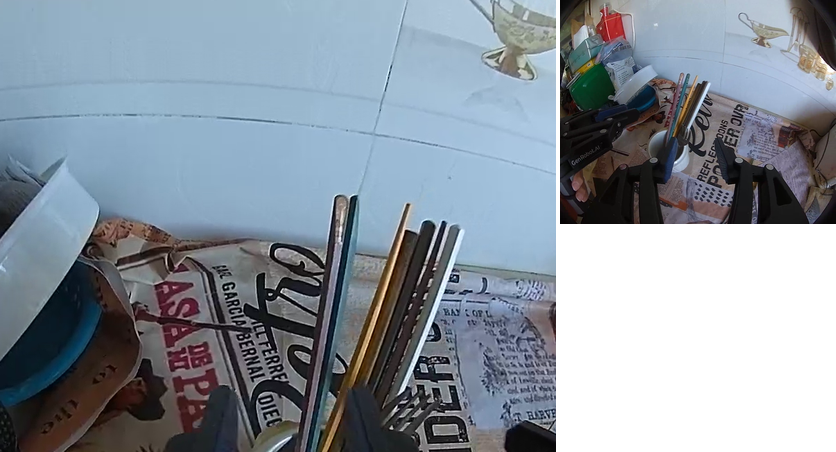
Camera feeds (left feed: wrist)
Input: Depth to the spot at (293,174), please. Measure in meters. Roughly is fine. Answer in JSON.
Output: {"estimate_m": 0.36}
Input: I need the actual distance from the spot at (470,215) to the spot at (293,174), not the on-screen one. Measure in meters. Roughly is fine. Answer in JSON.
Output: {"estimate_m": 0.17}
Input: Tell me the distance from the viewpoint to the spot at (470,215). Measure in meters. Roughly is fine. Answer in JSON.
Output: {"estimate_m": 0.38}
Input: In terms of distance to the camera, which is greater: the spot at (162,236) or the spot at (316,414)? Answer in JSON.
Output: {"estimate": "spot at (162,236)"}
